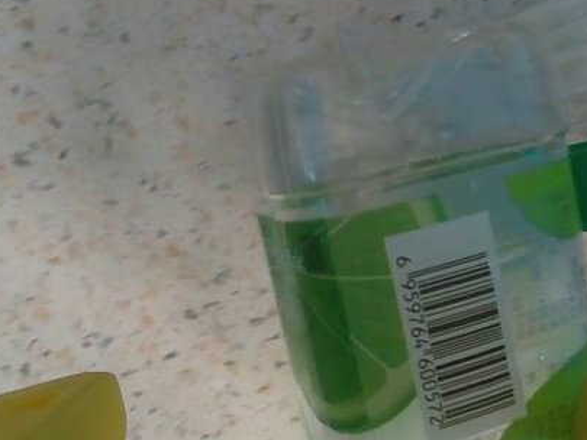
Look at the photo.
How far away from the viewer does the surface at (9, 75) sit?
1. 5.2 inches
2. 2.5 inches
1. 5.2 inches
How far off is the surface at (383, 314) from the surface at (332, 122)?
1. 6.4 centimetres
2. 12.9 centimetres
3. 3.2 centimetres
1. 6.4 centimetres
